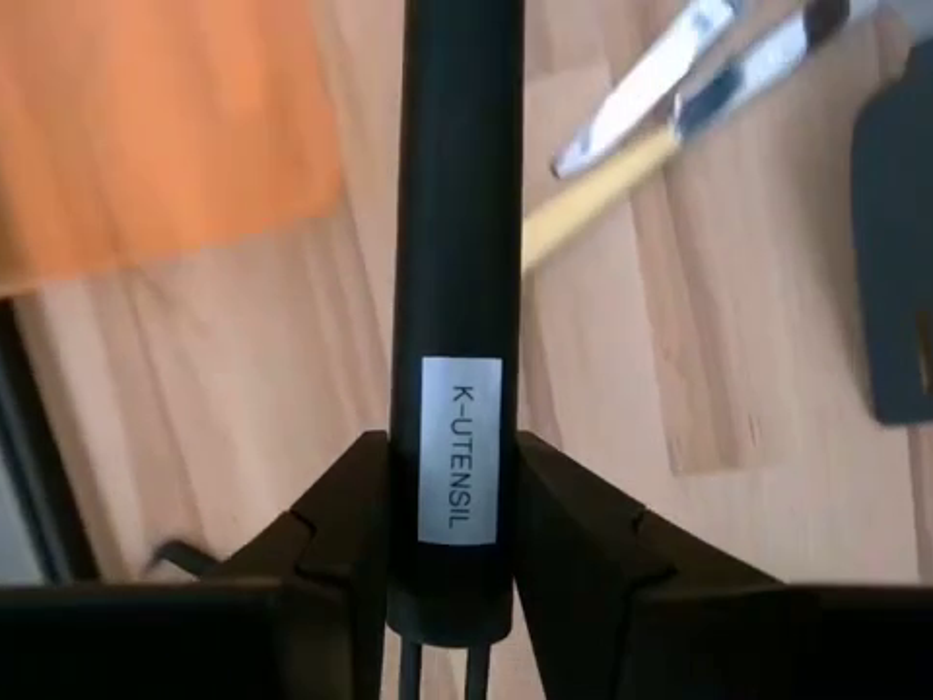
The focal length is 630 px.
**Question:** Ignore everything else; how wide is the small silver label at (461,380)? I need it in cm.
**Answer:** 1.2 centimeters

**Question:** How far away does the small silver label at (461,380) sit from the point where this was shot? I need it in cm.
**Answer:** 9.5 centimeters

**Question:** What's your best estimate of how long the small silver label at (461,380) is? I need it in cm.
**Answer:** 2.8 centimeters

